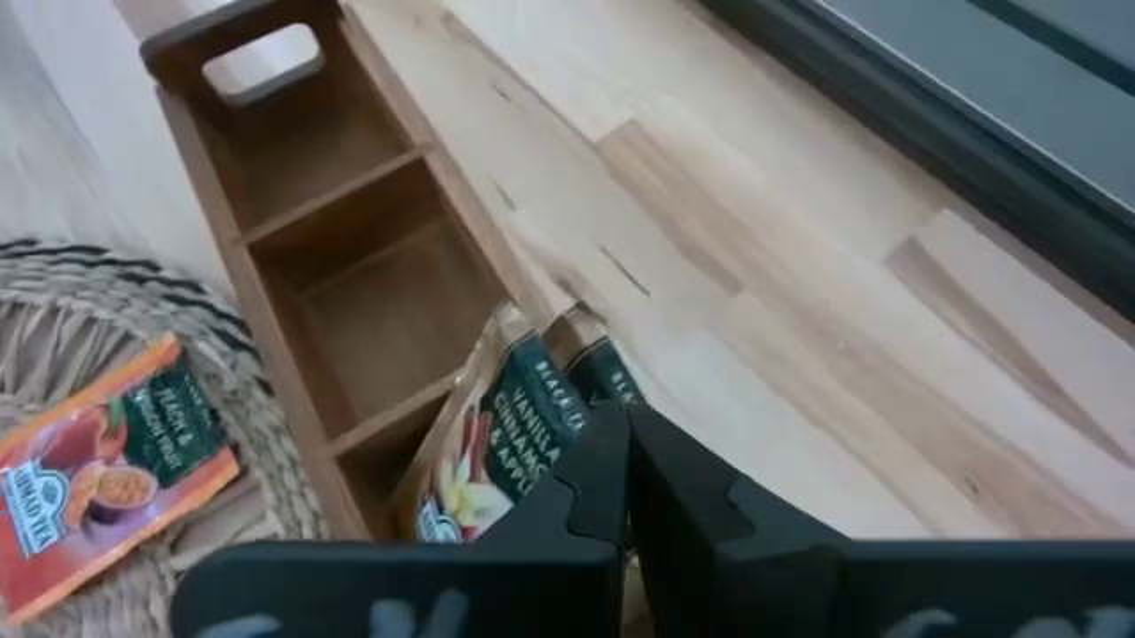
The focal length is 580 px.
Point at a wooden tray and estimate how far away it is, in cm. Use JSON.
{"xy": [373, 263], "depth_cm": 22.0}
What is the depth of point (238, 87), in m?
0.273
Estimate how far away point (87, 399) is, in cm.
20.1
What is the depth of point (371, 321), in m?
0.212
